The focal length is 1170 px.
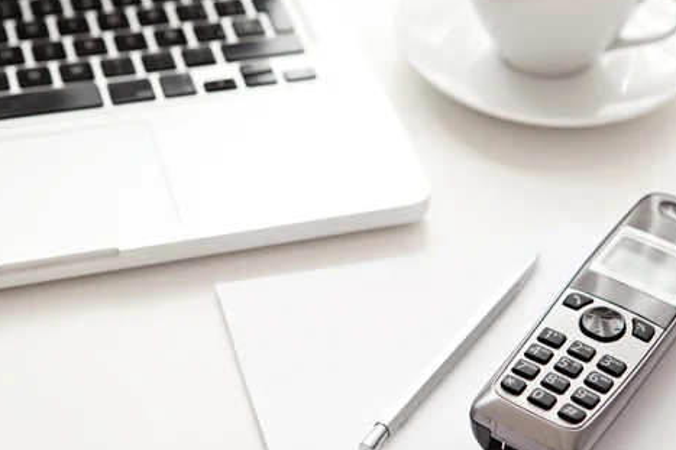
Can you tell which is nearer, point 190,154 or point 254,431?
point 254,431

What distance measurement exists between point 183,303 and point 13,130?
0.43 feet

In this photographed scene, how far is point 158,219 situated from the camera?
53cm

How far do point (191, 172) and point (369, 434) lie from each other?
0.55 ft

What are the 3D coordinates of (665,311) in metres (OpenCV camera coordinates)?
(0.13, 0.04, 0.48)

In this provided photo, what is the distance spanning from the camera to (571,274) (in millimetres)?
539

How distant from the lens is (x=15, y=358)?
49 cm

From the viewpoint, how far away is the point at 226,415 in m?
0.47

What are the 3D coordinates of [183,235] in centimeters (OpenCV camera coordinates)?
(-7, 0, 52)

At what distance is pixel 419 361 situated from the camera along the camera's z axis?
1.62ft

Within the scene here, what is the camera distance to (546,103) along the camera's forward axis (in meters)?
0.62

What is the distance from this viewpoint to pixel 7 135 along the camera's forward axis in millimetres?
567

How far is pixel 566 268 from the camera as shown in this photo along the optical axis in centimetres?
54

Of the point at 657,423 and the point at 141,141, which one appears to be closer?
the point at 657,423

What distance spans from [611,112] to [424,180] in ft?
0.40

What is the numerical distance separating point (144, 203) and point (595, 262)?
8.0 inches

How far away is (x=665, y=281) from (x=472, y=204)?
118 millimetres

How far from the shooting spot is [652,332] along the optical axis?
47 centimetres

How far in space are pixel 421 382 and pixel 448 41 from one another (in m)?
0.25

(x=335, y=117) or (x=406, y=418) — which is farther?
(x=335, y=117)

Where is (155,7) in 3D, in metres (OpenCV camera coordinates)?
(-0.10, -0.12, 0.64)
